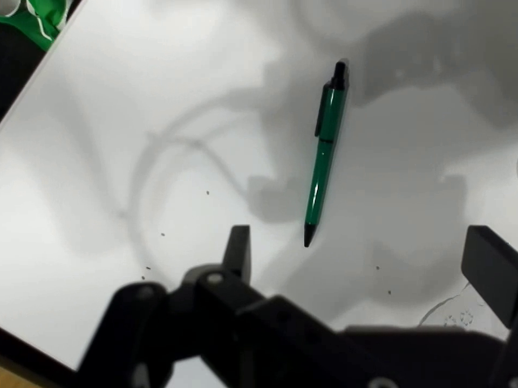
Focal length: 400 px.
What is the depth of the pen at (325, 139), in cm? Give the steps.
Real size ~ 13.8 cm
Opposite edges: (307, 246), (340, 61)
Apparent size = sqrt((340 - 307)**2 + (246 - 61)**2) = 188 px
Distance from the camera = focal length * real size / apparent size = 400 * 13.8 / 188 = 29.4 cm
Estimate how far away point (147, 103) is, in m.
0.273
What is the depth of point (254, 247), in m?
0.321
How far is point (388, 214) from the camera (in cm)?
31.8
